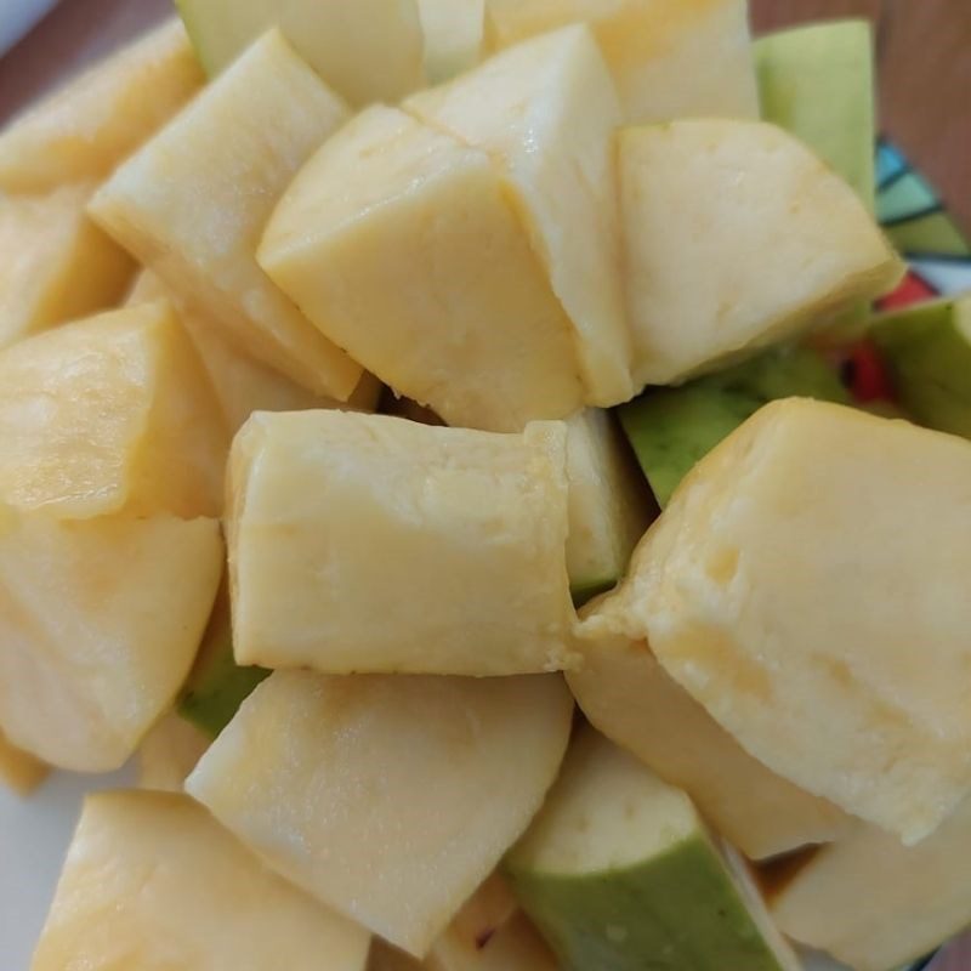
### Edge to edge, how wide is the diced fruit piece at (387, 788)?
roughly 0.024 m

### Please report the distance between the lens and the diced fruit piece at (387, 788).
roughly 0.140 m

